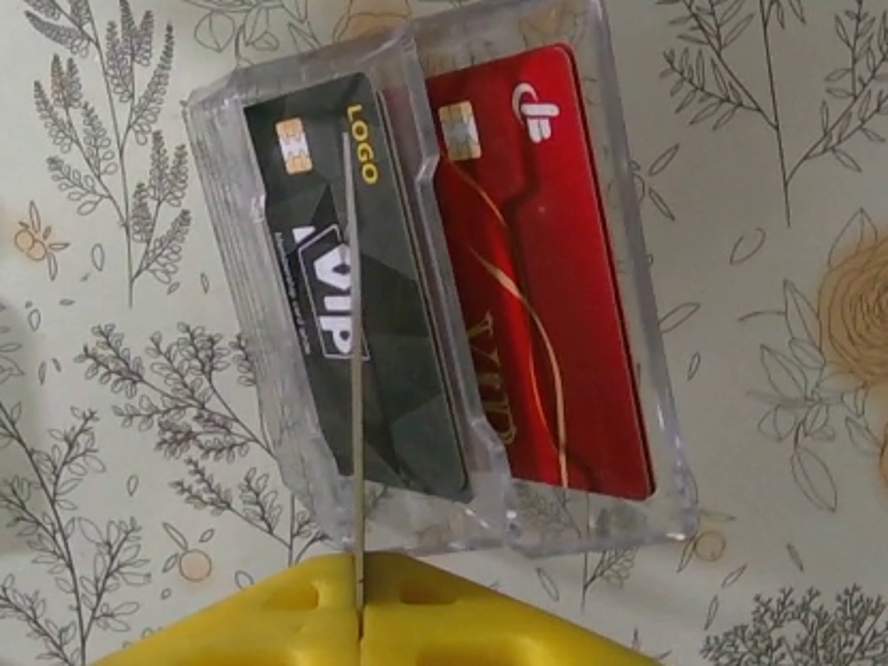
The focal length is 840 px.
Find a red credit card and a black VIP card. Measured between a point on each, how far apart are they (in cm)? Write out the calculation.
Red credit card: pixel (519, 193), depth ≈ 15.5 cm
Black VIP card: pixel (295, 129), depth ≈ 17.0 cm
Gap in the image plane ≈ 4.5 cm
Depth gap = 17.0 − 15.5 = 1.5 cm
Total distance = √(gap in the image plane² + depth gap²) = √(4.5² + 1.5²) = 4.7 cm
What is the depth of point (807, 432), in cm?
21.5
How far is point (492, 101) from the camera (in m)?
0.154
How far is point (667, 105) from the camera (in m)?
0.201
